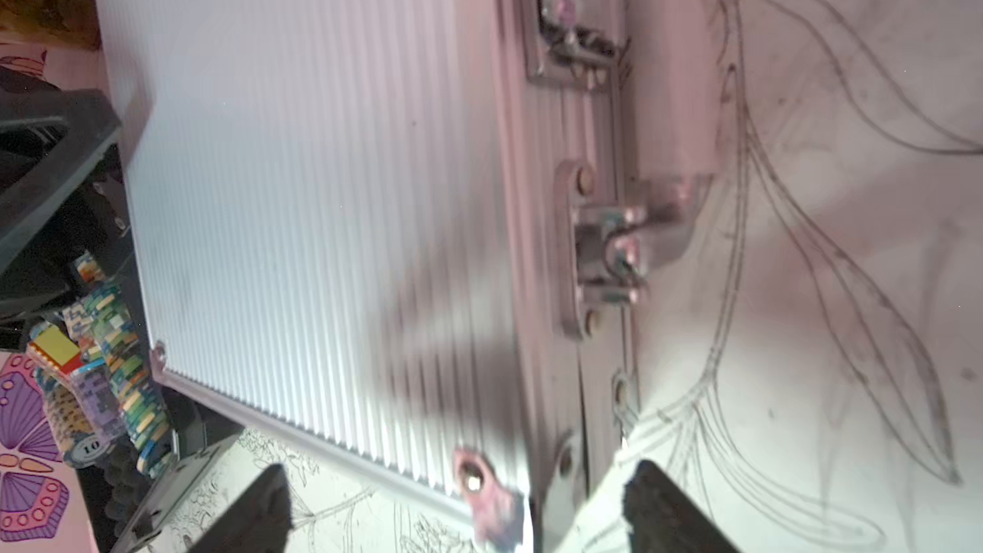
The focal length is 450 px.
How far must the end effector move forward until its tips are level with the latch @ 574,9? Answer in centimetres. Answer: 3.1 centimetres.
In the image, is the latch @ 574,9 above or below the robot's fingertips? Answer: Above.
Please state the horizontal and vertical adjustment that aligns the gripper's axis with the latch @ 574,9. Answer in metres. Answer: 0.021 metres right, then 0.085 metres up.
